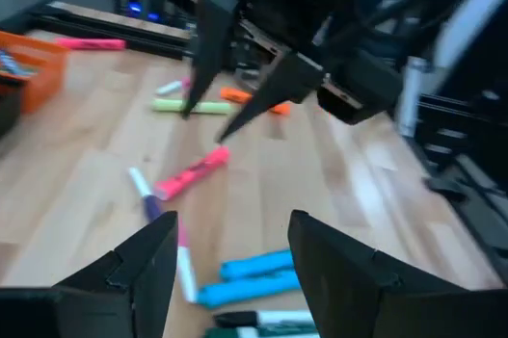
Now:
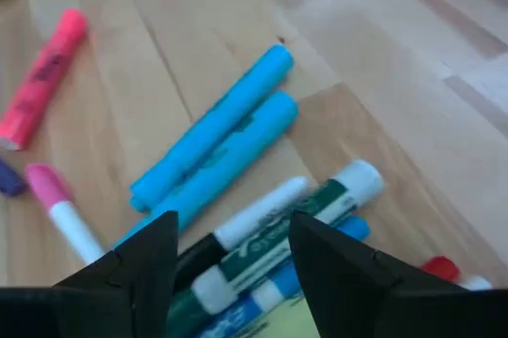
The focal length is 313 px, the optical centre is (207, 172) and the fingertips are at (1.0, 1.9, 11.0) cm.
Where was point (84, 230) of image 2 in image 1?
[190, 270]
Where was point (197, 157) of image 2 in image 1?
[263, 271]
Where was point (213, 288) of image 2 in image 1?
[250, 337]
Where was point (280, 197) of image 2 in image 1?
[295, 316]
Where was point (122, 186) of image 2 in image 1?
[215, 259]
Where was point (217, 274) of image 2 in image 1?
[253, 332]
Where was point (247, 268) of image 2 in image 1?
[269, 337]
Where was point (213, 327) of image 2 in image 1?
out of view
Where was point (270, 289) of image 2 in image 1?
out of view
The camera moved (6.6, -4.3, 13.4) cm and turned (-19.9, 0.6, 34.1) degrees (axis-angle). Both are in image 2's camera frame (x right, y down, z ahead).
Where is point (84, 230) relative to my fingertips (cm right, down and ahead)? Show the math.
In image 1: (190, 270)
Lens distortion: small
Corrected for the turn = (190, 270) rotated by (19.9, -0.6, -34.1) degrees = (212, 158)
Shift in x = 212 - 84 = 128 px
Pixels from centre = 212 - 207 = 5 px
Depth = (focal length * move right - pixels from centre * move ahead) / shift = (313 * 6.6 - 5 * 13.4) / 128 = (2065.8 - 67) / 128 = 1998.8 / 128 = 15.6 cm
Right of the camera = (x - centre x) * depth / focal length = (84 - 207) * 15.6 / 313 = -6.1 cm
Down from the camera = (y - centre y) * depth / focal length = (230 - 172) * 15.6 / 313 = 2.9 cm
Offset = (right, down, depth) - fingertips = (-6.1, 2.9, 15.6) - (1.0, 1.9, 11.0) = (-7.1, 1.0, 4.6) cm
Would the fingertips close on that exact spot? no
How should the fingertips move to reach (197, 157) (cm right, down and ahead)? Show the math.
In image 1: (263, 271)
Lens distortion: small
Corrected for the turn = (263, 271) rotated by (19.9, -0.6, -34.1) degrees = (272, 120)
Shift in x = 272 - 197 = 75 px
Pixels from centre = 272 - 207 = 65 px
Depth = (focal length * move right - pixels from centre * move ahead) / shift = (313 * 6.6 - 65 * 13.4) / 75 = (2065.8 - 871) / 75 = 1194.8 / 75 = 15.9 cm
Right of the camera = (x - centre x) * depth / focal length = (197 - 207) * 15.9 / 313 = -0.5 cm
Down from the camera = (y - centre y) * depth / focal length = (157 - 172) * 15.9 / 313 = -0.8 cm
Offset = (right, down, depth) - fingertips = (-0.5, -0.8, 15.9) - (1.0, 1.9, 11.0) = (-1.5, -2.7, 4.9) cm
Would the fingertips close on that exact spot? no
